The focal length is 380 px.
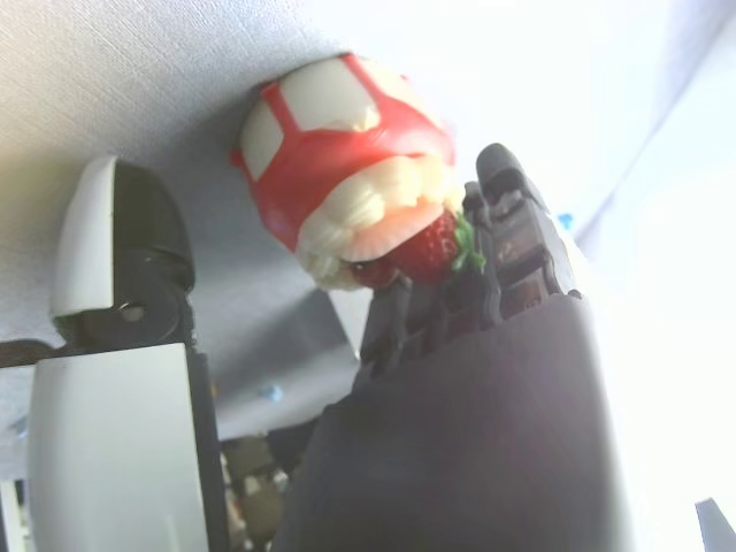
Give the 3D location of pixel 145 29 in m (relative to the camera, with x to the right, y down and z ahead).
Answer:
(-0.056, -0.060, 0.084)

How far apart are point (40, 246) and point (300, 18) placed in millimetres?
109

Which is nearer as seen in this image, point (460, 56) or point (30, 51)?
point (30, 51)

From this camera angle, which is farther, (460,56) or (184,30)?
(460,56)

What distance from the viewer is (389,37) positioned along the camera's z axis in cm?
11.6

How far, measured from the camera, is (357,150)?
100mm

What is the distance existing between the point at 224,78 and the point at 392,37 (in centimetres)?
5.2

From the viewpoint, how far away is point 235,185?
138 millimetres

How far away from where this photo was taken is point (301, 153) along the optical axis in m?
0.101

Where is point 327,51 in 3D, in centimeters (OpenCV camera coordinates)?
(-1.9, -7.1, 11.0)

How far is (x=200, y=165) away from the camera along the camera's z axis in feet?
0.405

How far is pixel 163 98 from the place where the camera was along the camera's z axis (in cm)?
9.9

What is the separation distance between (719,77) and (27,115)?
0.310 metres

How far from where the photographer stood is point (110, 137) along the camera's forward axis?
101 millimetres

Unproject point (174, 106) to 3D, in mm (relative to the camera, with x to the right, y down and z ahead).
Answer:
(-60, -51, 103)

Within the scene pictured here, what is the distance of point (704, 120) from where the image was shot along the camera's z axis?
0.230 m

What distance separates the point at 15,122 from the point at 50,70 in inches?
0.66

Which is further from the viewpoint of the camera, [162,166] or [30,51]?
[162,166]

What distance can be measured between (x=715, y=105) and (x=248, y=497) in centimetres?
255.9

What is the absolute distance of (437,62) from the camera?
133 millimetres

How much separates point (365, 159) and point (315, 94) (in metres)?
0.023
